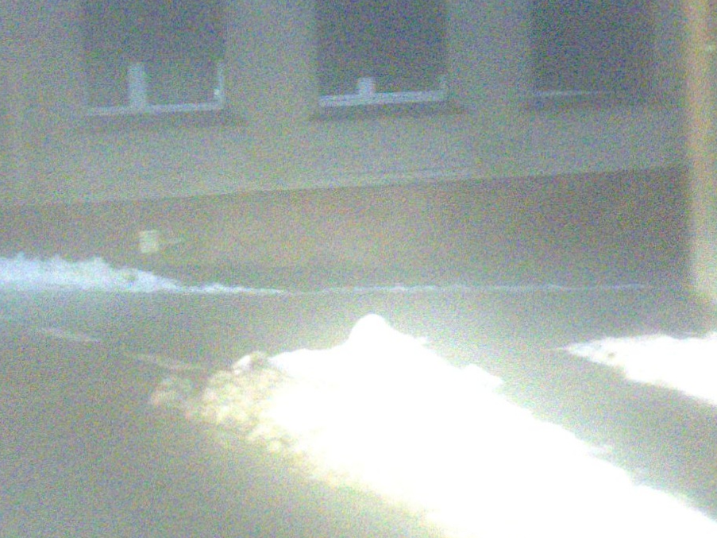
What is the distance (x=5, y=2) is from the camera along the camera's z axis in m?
29.6

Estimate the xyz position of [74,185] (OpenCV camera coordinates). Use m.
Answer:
(-3.16, -0.92, 30.13)

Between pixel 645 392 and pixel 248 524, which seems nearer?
pixel 248 524

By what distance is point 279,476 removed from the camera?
41.4 feet

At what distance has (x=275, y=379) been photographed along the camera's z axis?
1527 centimetres

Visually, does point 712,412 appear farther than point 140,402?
No

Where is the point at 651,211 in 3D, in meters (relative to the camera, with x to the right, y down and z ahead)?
(3.56, -0.70, 33.25)

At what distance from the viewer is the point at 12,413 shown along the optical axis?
1583cm

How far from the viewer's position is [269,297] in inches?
1124

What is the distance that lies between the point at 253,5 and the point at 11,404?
1509 centimetres

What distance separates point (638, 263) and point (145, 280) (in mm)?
7412

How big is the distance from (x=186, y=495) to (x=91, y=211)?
18530mm

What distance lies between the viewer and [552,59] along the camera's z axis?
32.5 m

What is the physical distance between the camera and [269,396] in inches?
579

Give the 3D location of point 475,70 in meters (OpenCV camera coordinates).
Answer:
(1.39, -2.34, 32.33)

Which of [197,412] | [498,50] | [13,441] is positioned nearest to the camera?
[13,441]

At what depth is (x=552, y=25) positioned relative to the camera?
1289 inches

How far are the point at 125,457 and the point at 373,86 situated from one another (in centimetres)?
1891

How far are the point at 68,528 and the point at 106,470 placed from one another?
75.4 inches

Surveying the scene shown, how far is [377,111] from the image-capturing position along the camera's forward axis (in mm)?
31695

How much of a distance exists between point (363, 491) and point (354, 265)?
19.8 metres

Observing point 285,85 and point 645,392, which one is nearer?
point 645,392

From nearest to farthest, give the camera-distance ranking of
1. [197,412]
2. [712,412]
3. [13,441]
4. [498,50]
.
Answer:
1. [712,412]
2. [13,441]
3. [197,412]
4. [498,50]
